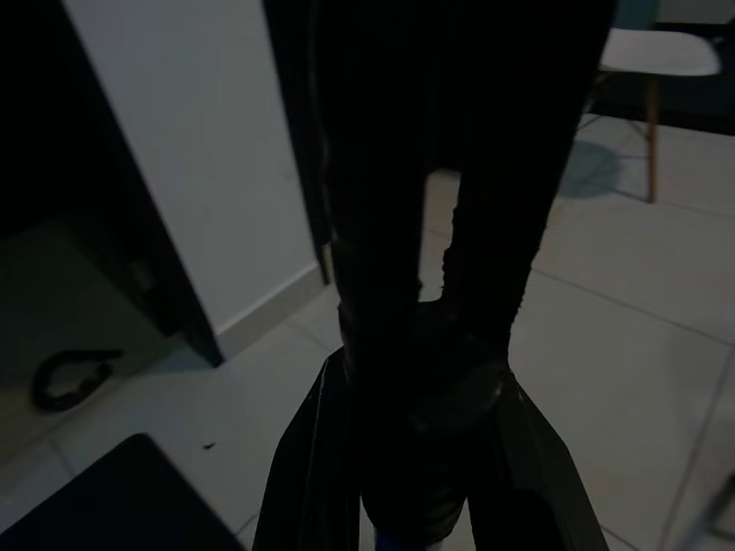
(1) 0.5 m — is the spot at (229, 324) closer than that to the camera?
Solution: No
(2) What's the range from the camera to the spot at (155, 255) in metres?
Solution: 0.929
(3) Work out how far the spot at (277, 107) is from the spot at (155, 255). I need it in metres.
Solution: 0.389
